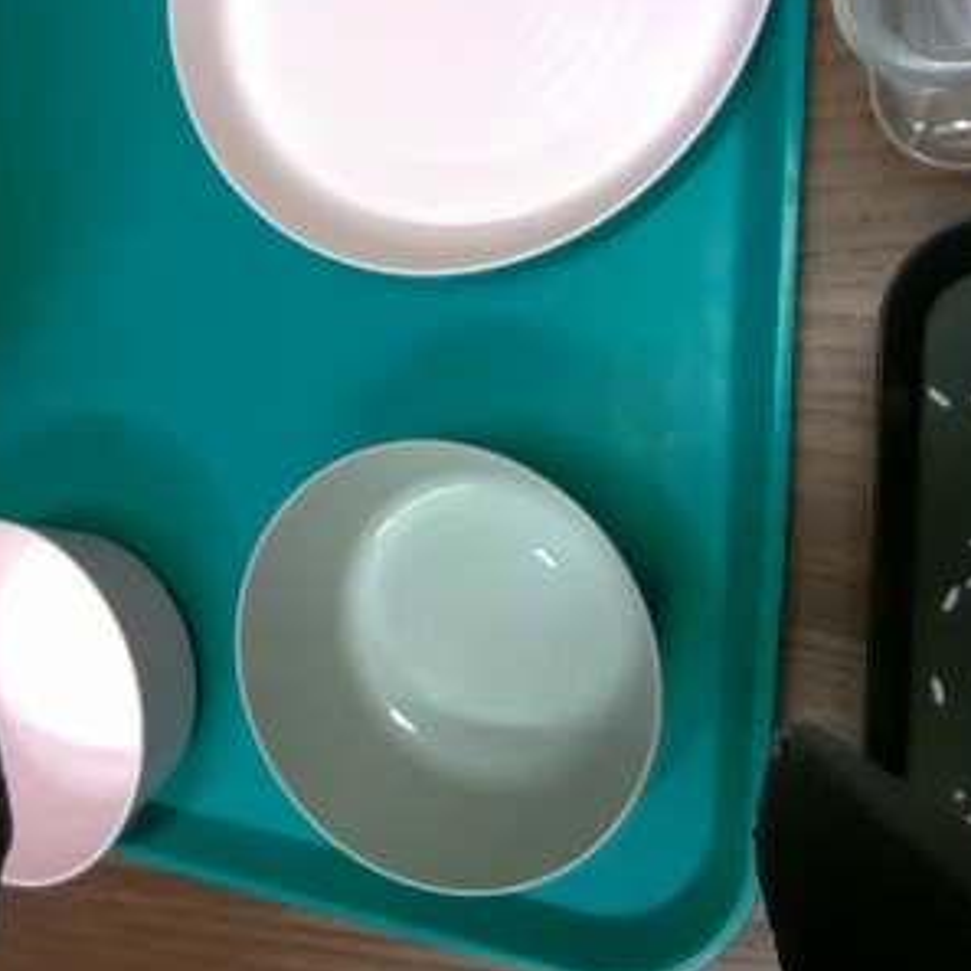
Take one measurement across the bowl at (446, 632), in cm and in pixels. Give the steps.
Actual span ≈ 11.9 cm
Edges: (240, 668), (658, 668)
Span in the image = 658 − 240 = 418 px
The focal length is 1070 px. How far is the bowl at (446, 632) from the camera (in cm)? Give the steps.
Distance from the camera = focal length × actual span ÷ span in the image = 1070 × 11.9 ÷ 418 = 30.5 cm
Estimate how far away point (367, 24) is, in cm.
32.9
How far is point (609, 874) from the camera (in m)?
0.31
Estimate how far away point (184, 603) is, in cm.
37.1
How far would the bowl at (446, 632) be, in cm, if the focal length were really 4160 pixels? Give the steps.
Distance from the camera = focal length × actual span ÷ span in the image = 4160 × 11.9 ÷ 418 = 118.4 cm
